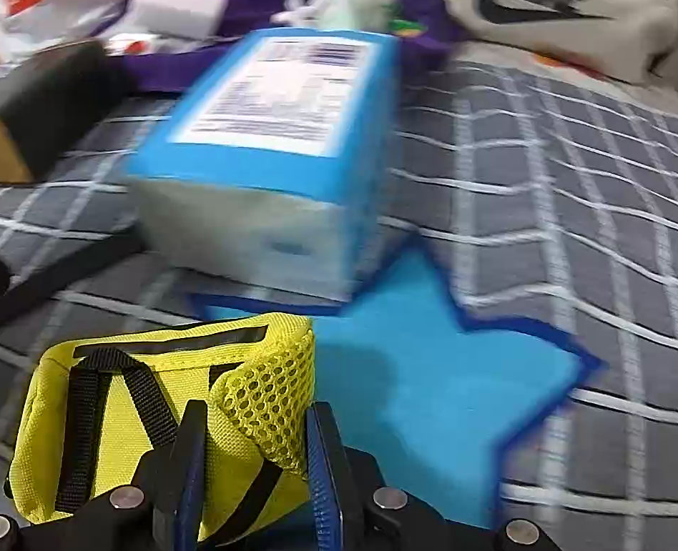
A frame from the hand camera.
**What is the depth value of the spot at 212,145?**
15.7 cm, roughly.

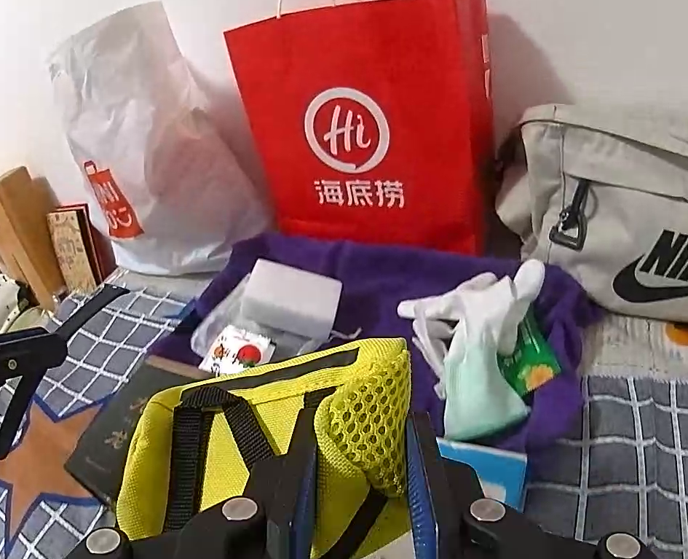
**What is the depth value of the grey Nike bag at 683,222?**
29.2 cm, roughly.

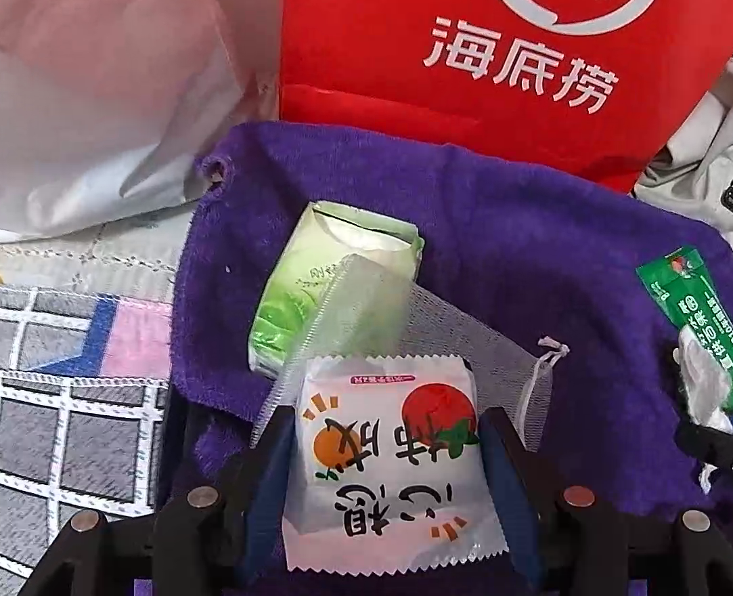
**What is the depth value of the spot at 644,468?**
16.5 cm, roughly.

